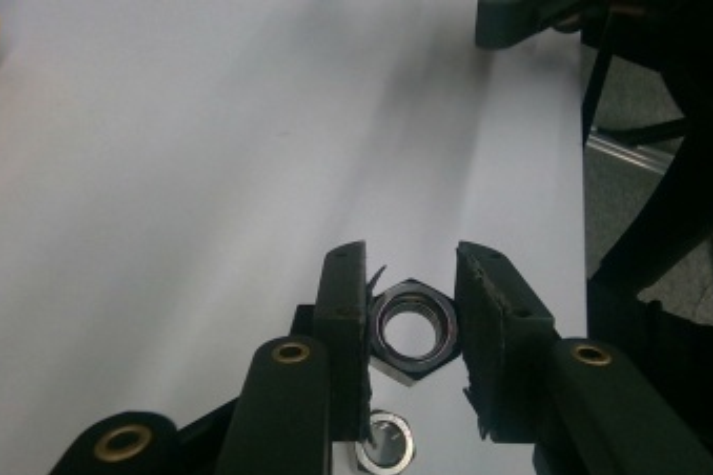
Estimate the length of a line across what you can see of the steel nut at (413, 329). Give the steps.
Actual size ≈ 2.0 cm
Opposite edges: (410, 280), (417, 380)
Apparent size = √((417 − 410)² + (380 − 280)²) = 100 px
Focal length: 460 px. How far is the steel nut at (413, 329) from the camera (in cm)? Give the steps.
Depth = focal length × actual size ÷ apparent size = 460 × 2.0 ÷ 100 = 9.2 cm
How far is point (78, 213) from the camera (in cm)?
18.1
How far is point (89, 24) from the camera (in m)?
0.23
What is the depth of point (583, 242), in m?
0.24
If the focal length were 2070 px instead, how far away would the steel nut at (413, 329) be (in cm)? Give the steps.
Depth = focal length × actual size ÷ apparent size = 2070 × 2.0 ÷ 100 = 41.4 cm
